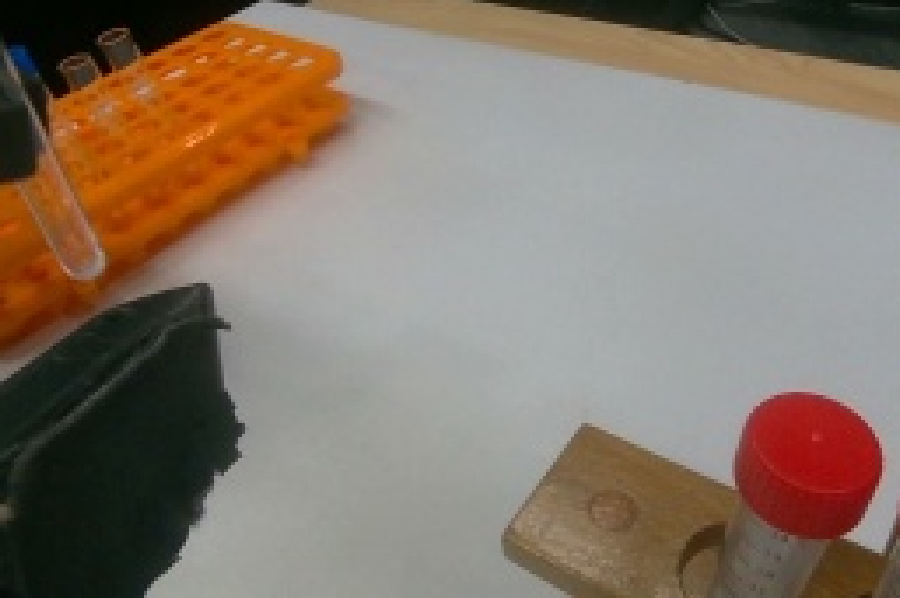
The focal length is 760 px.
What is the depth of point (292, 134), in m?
0.433
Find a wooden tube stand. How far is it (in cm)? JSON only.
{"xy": [614, 529], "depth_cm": 15.7}
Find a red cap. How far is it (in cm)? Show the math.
Location: (810, 449)
Opposite edges: (787, 528), (830, 399)
Size in pixels = sqrt((830 - 787)^2 + (528 - 399)^2) = 136 px
True size: about 2.2 cm
Depth = focal length * true size / size in pixels = 760 * 2.2 / 136 = 12.3 cm
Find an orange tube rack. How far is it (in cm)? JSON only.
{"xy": [218, 110], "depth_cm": 40.6}
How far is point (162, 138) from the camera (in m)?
0.391
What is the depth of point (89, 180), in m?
0.370
